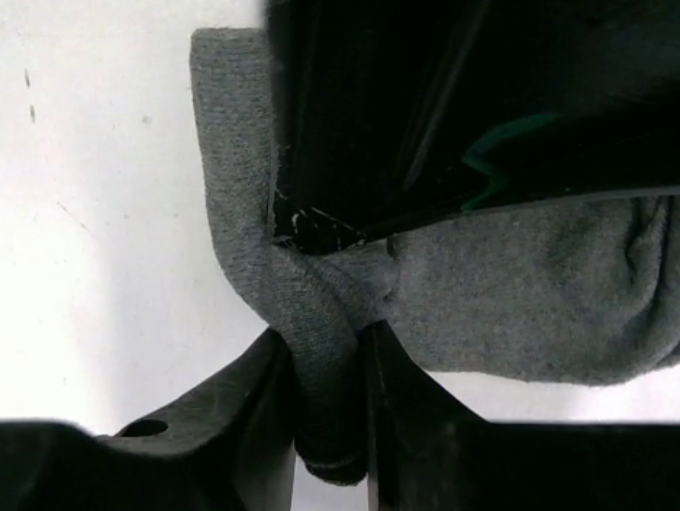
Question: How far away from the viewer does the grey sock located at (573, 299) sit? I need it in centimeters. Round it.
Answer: Estimated at 15cm.

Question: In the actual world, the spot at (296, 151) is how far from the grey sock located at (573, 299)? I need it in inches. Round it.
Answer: Approximately 3in.

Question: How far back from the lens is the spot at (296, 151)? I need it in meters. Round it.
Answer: Estimated at 0.10m.

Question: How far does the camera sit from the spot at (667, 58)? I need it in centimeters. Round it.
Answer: It's about 7cm away.

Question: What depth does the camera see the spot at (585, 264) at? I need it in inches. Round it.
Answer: Somewhere near 6in.

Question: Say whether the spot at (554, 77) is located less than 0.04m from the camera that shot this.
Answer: Nope.

